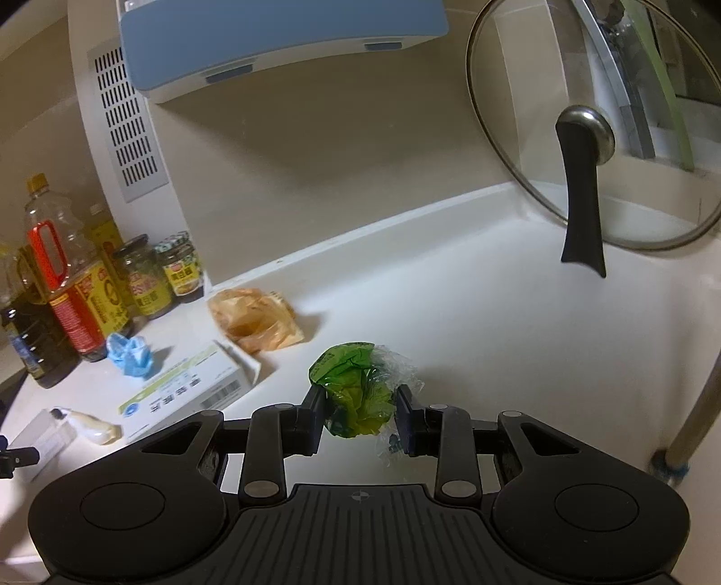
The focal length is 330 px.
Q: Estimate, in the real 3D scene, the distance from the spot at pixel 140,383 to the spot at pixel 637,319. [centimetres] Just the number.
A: 51.3
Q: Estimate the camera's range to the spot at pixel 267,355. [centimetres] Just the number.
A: 31.3
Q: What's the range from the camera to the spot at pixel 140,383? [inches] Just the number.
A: 12.6
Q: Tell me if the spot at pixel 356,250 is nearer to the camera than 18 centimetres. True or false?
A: false
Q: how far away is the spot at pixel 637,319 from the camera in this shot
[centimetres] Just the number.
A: 22.5
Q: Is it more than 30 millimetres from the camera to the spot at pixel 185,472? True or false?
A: true
